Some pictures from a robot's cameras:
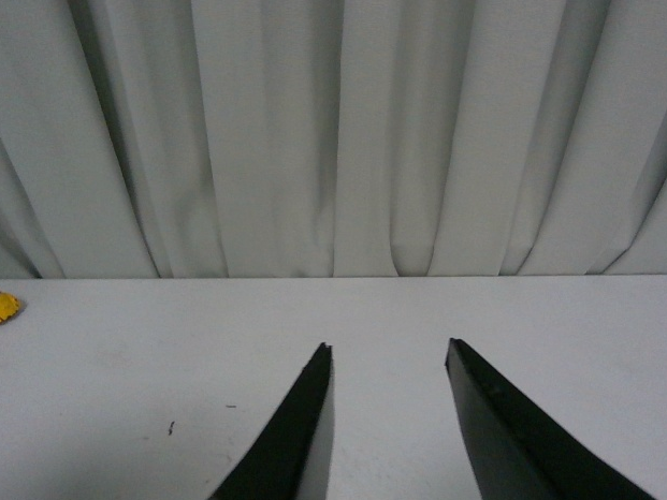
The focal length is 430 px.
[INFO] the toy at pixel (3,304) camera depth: 49.9 cm
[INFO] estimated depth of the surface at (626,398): 40.1 cm
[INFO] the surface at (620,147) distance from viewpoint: 44.6 cm
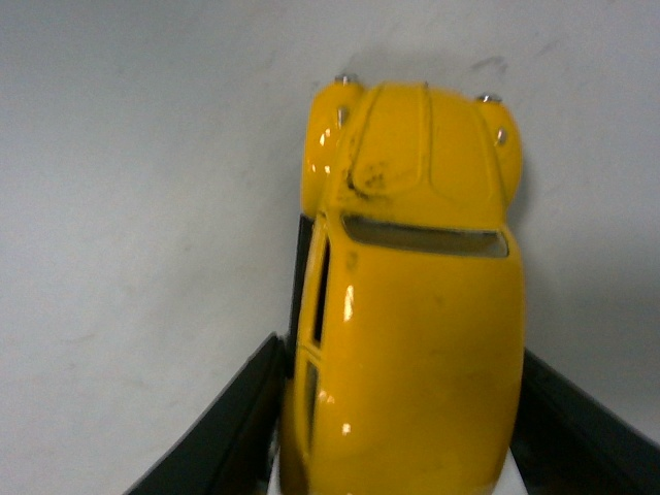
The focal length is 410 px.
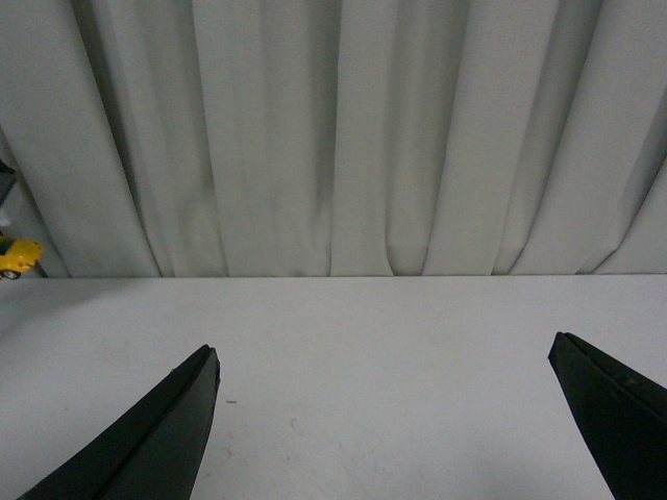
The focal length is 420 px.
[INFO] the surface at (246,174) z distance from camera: 47.0 cm
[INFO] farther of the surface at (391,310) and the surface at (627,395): The surface at (391,310)
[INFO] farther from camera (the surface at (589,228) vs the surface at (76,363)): The surface at (589,228)
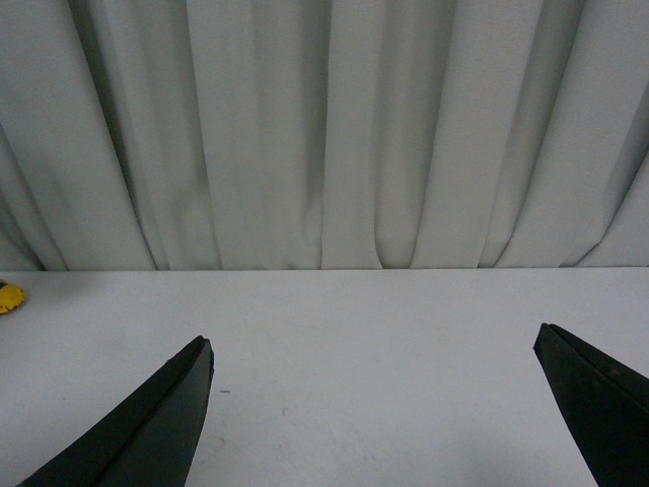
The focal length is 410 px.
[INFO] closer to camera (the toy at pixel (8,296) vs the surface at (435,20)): The surface at (435,20)
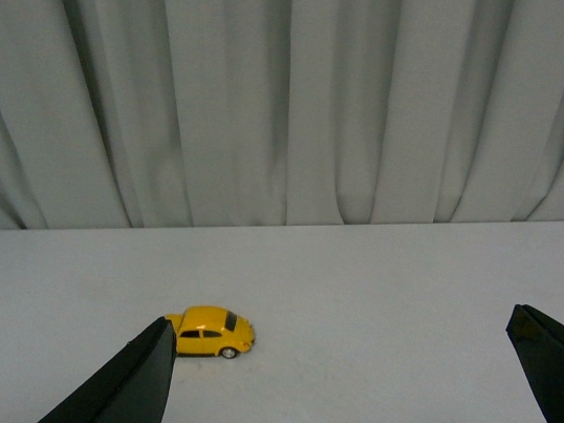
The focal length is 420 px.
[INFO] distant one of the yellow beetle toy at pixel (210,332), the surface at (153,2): The surface at (153,2)
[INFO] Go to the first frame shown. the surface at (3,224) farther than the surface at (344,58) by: 13.7 cm
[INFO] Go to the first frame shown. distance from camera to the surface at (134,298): 54.1 cm
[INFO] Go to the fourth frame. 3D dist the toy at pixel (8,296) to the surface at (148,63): 33.8 cm
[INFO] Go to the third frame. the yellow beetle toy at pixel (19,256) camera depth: 43.4 cm
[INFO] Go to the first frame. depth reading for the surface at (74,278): 57.7 cm
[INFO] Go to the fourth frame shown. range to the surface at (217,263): 57.1 cm
